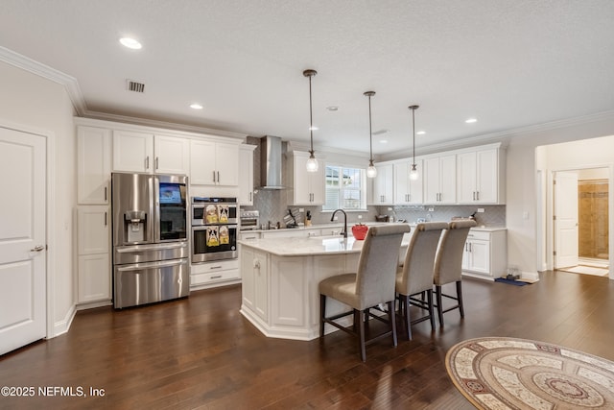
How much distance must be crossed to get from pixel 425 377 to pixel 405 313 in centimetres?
73

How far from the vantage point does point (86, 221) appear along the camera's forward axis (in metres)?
3.73

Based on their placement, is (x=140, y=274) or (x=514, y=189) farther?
(x=514, y=189)

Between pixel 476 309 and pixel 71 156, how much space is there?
17.3 ft

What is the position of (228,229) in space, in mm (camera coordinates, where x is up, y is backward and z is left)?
(-406, -4801, 1273)

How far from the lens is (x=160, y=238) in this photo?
4.08 metres

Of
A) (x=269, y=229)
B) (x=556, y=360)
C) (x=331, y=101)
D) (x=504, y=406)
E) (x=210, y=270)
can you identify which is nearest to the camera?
(x=504, y=406)

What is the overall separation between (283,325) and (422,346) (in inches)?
52.5

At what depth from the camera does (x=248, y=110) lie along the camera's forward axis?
4223 mm

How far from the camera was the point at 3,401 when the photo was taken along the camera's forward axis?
6.57 ft

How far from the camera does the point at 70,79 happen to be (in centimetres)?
309

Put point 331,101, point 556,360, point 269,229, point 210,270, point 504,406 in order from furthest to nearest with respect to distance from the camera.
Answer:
point 269,229
point 210,270
point 331,101
point 556,360
point 504,406

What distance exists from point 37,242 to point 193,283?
207 centimetres

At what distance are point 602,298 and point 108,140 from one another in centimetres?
707

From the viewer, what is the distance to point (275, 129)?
17.2ft

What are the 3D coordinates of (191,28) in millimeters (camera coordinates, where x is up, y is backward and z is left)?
(1366, -2281, 895)

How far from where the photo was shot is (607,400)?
6.44 ft

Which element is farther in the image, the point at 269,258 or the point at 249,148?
the point at 249,148

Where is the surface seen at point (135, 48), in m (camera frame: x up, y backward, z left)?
(1.36, -2.56, 1.49)

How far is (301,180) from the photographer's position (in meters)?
6.04

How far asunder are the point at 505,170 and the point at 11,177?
22.9 ft

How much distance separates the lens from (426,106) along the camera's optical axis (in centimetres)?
404

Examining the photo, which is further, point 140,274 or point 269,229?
point 269,229
